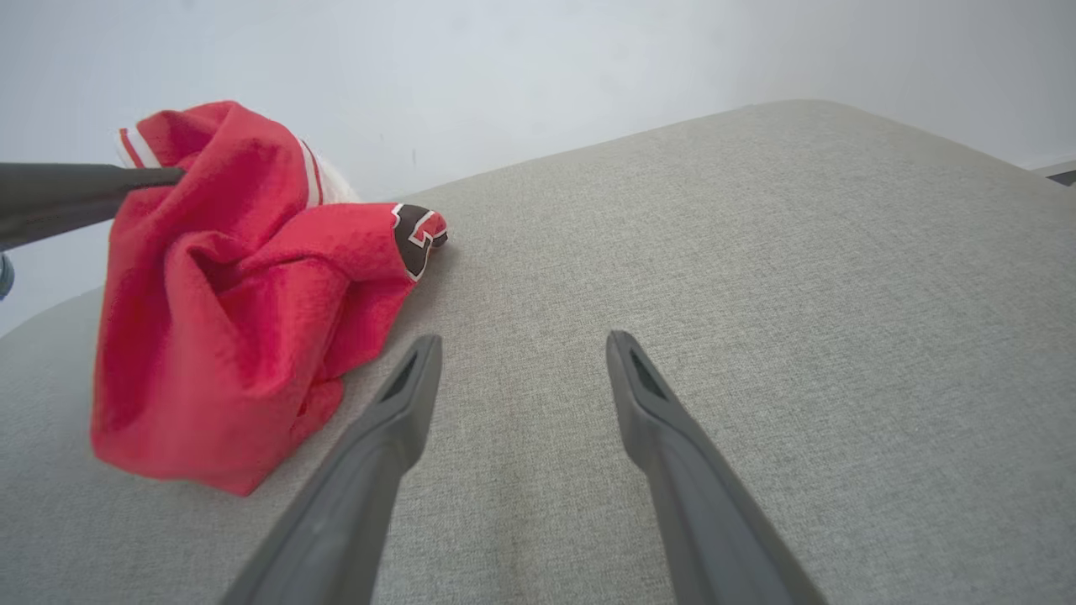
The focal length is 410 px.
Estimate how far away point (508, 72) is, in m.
0.54
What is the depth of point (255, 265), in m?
0.18
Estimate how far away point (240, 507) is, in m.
0.19
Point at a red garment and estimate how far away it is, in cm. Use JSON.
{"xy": [263, 274], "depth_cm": 18.4}
